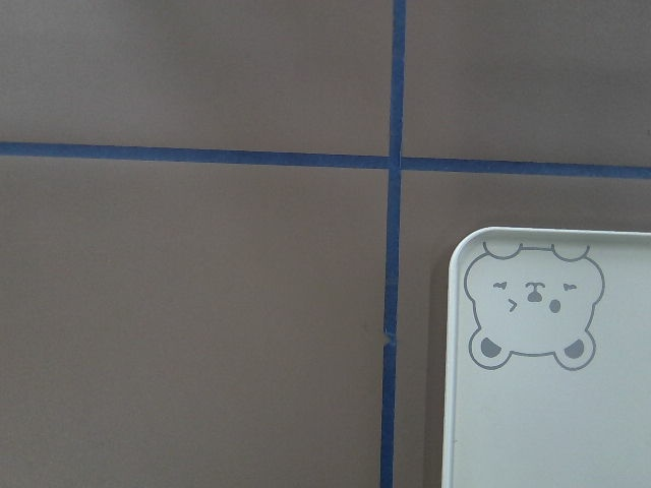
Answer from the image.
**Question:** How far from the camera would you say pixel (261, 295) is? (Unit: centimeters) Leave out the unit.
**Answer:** 36.2

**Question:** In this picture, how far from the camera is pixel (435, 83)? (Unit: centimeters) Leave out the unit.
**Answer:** 37.0

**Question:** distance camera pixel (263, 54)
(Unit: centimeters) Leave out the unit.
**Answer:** 36.3

